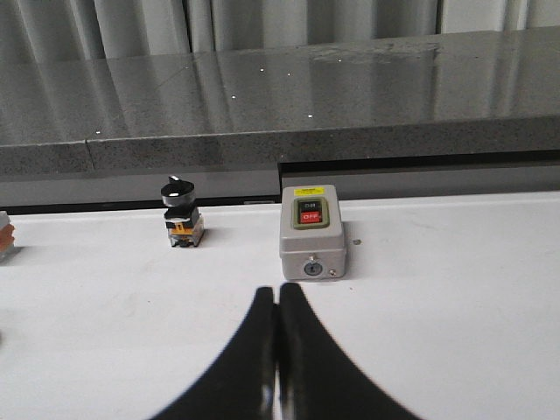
Tell me the distance from the viewpoint to the point at (335, 402). Reply in plain English.
The distance from the camera to the point at (335, 402) comes out to 64 millimetres.
Report the depth value at the point at (346, 146). Reply in plain English.
The depth of the point at (346, 146) is 481 millimetres.
depth of the point at (144, 21)
Reply in plain English.
The distance from the camera to the point at (144, 21) comes out to 1041 millimetres.
